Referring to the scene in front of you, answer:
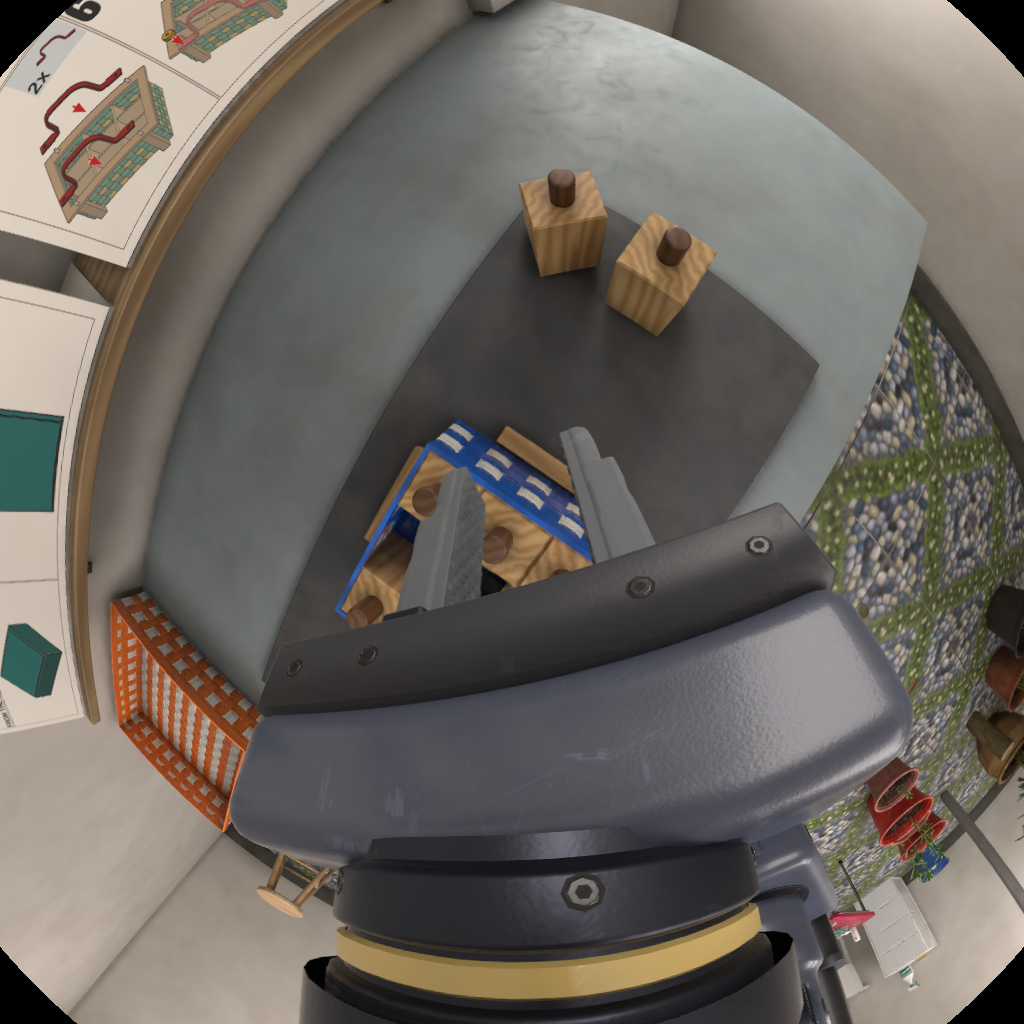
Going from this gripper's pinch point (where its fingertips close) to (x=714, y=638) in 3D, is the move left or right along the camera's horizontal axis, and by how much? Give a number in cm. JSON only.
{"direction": "right", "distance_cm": 2.4}

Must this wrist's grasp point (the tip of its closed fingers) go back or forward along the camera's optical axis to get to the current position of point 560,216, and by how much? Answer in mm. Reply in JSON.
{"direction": "forward", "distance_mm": 42}

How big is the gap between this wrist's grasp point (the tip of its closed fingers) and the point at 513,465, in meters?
0.129

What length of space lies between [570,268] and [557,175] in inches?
3.89

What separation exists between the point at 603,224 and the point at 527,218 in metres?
0.050

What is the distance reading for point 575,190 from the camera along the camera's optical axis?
18.4 cm

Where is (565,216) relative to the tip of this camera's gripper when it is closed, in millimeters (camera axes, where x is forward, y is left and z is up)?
(42, -29, 162)

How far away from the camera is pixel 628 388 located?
28.7 cm

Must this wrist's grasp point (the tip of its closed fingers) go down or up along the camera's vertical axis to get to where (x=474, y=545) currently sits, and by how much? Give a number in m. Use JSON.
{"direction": "down", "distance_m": 0.027}

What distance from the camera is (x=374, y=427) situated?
33.0cm

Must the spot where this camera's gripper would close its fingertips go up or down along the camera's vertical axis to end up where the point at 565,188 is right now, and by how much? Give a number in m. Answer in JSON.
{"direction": "up", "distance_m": 0.165}

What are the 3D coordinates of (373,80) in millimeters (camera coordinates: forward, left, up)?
(245, 154, 481)

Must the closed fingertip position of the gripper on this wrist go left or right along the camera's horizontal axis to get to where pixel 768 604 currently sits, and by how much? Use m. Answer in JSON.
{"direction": "right", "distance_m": 0.033}

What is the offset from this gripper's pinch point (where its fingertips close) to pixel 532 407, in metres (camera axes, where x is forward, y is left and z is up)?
(0.143, -0.012, 0.063)

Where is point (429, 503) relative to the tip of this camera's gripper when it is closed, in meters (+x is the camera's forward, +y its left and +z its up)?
(0.054, 0.046, -0.012)

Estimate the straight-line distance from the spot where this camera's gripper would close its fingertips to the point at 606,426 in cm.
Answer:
16.2

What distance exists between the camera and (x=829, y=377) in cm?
26.8

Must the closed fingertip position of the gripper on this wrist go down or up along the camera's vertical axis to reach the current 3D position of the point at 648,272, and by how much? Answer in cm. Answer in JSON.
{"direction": "up", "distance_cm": 12.3}

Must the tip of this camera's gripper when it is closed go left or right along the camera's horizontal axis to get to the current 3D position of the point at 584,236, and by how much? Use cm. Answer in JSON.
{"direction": "right", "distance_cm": 4.4}
